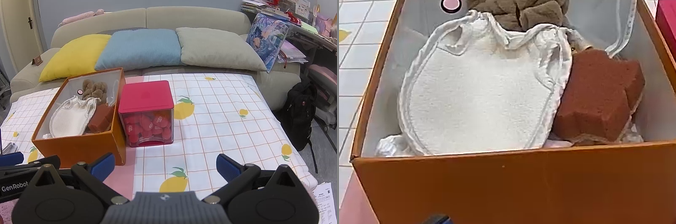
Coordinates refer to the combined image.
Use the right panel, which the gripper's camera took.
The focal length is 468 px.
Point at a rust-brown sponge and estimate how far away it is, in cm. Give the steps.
Pixel: (602, 97)
Edge pixels: (564, 90), (635, 111)
Span in the image = sqrt((635 - 564)^2 + (111 - 90)^2) = 74 px
Physical span ≈ 5.5 cm
Depth = focal length * physical span / span in the image = 468 * 5.5 / 74 = 34.8 cm
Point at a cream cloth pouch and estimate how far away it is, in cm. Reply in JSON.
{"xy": [480, 93], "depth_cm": 34.9}
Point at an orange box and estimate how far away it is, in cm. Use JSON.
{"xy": [530, 193], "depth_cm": 27.8}
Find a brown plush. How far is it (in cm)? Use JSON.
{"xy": [545, 0], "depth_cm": 42.5}
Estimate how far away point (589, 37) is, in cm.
52.4
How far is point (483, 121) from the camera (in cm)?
33.3
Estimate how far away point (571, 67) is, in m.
0.37
